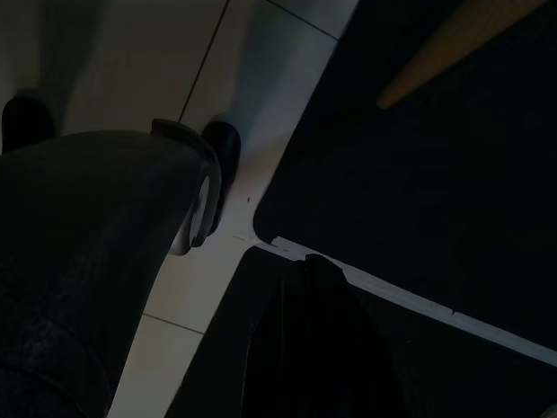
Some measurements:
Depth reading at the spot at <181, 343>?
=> 0.696 meters
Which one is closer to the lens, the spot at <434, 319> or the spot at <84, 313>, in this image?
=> the spot at <84, 313>
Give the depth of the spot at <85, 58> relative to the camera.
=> 0.538 meters
